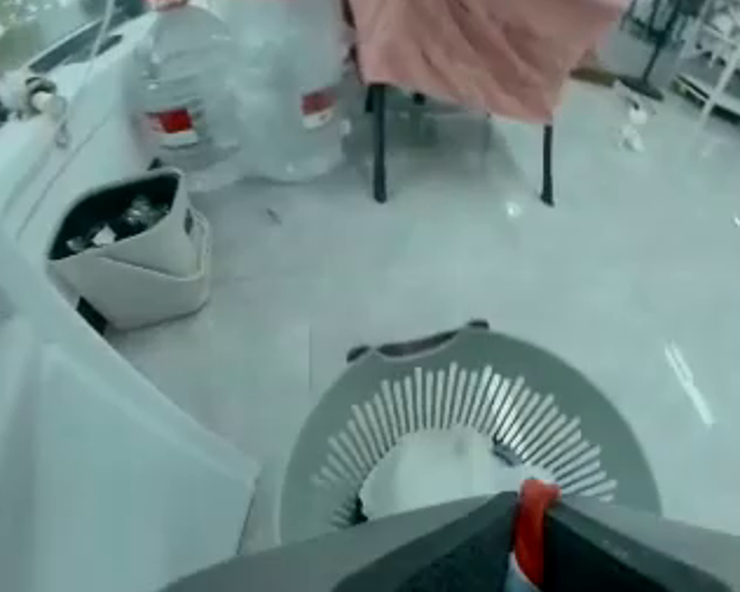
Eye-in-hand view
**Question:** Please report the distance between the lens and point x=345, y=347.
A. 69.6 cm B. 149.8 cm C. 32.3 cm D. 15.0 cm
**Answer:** A. 69.6 cm

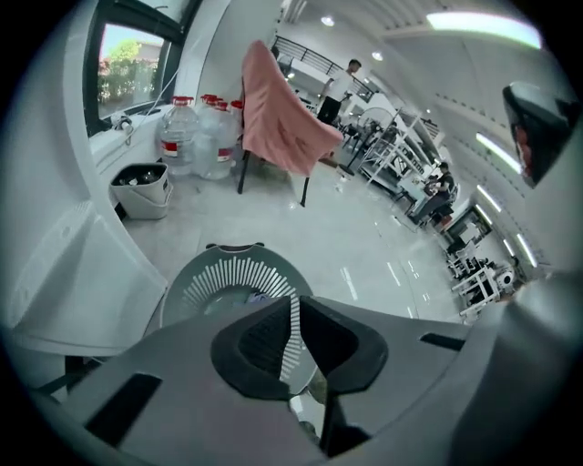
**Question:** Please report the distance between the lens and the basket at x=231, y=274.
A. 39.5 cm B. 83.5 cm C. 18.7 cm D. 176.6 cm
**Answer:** A. 39.5 cm

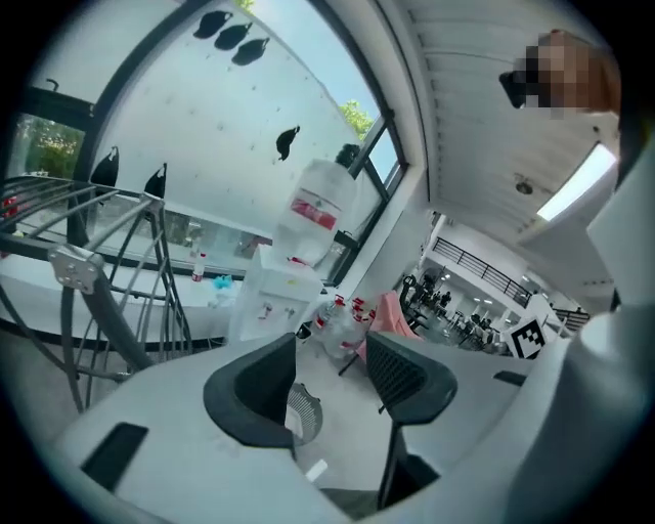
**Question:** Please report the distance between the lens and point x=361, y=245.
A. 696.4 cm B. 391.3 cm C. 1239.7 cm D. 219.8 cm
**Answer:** D. 219.8 cm

